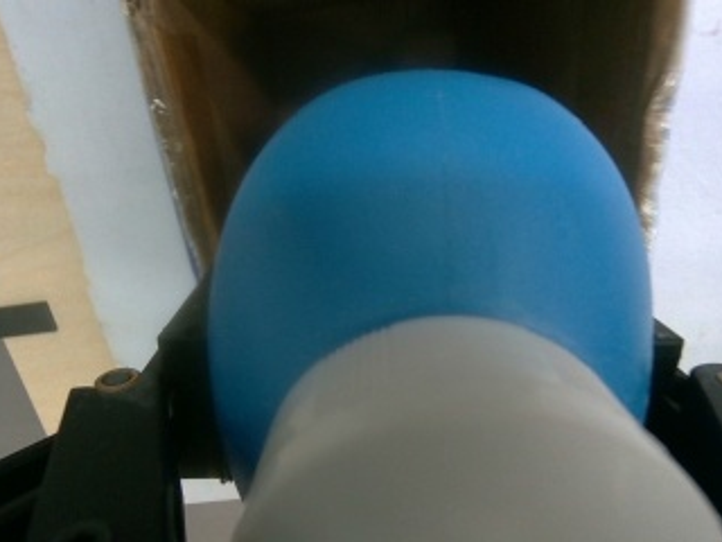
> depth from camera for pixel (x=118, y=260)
Approx. 28.1 centimetres.
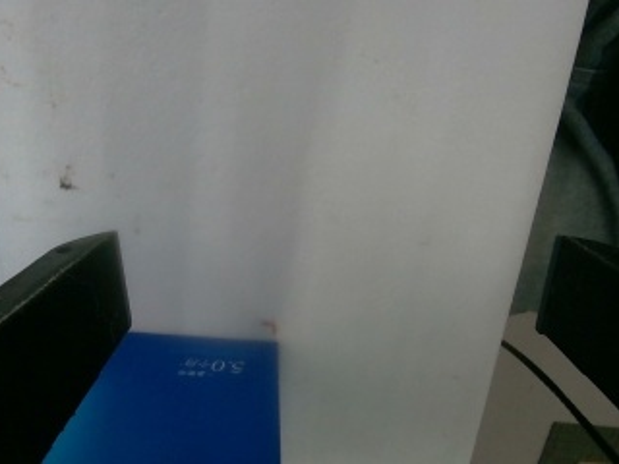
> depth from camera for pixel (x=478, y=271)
Approx. 25.1 centimetres.
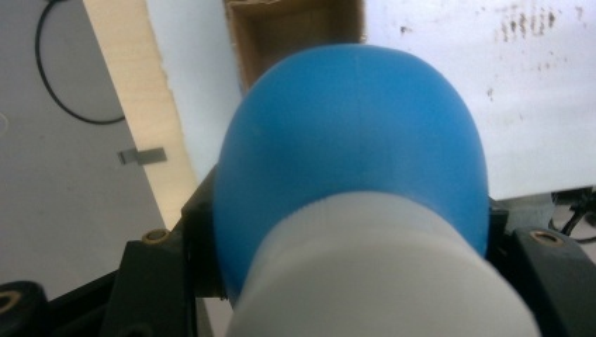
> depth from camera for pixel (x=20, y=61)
Approx. 102.9 centimetres.
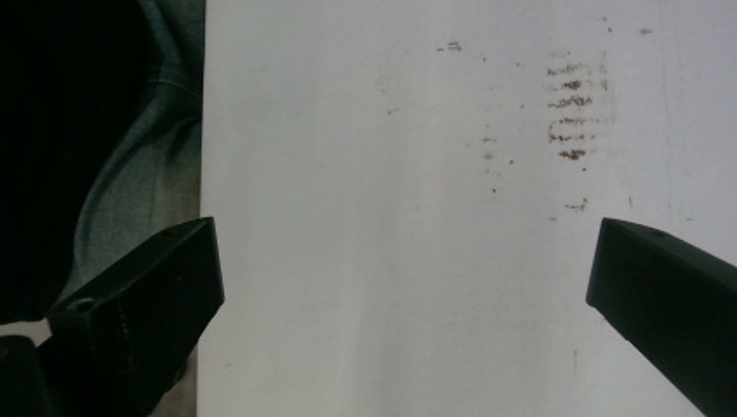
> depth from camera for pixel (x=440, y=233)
Approx. 23.9 centimetres.
